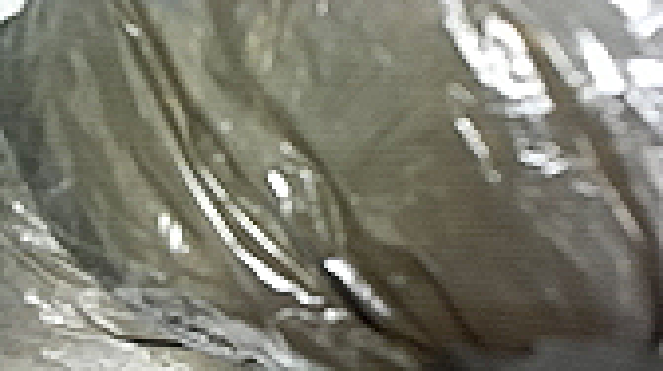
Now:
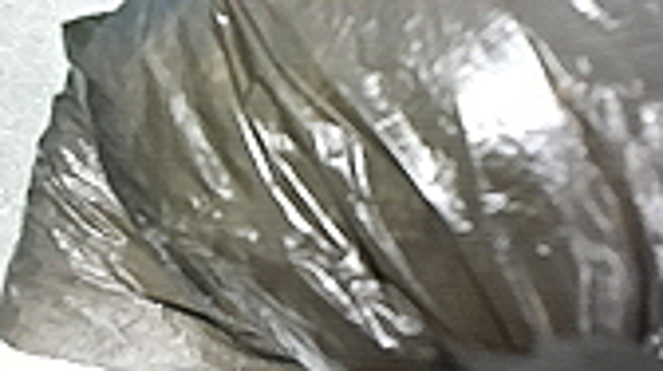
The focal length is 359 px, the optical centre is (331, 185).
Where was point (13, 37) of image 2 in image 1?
out of view
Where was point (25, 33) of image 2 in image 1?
out of view
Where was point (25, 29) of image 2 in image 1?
out of view
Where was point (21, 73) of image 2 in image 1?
out of view
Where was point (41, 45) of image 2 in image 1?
out of view
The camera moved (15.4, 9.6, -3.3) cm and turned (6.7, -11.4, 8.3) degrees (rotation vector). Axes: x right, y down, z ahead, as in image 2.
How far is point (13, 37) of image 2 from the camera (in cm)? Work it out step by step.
Same point in image 1: out of view, so can't triangulate
Depth: about 63.5 cm
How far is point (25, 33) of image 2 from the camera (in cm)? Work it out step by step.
Same point in image 1: out of view, so can't triangulate
Depth: about 64.1 cm
